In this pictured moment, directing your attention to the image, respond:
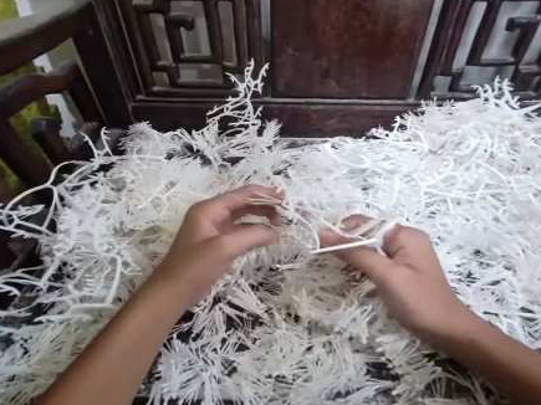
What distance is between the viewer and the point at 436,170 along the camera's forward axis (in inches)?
16.50

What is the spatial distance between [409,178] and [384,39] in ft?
0.730

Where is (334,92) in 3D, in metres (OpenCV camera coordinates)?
(0.084, -0.191, 0.507)

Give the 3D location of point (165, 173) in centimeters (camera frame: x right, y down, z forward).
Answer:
(-10.7, -4.0, 39.7)

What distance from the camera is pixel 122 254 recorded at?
33.2 centimetres

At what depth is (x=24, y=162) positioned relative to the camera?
35.8cm

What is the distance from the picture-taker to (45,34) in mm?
368

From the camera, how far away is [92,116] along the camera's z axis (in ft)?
1.588

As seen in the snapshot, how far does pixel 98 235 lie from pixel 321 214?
18.2 centimetres

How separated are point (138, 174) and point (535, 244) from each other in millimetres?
366

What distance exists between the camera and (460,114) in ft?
1.422

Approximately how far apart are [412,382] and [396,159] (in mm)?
291

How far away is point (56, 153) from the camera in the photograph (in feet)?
1.327

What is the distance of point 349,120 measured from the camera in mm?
538

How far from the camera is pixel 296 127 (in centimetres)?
56.3

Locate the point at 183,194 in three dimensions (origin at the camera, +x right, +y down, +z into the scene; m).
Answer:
(-0.086, -0.010, 0.387)
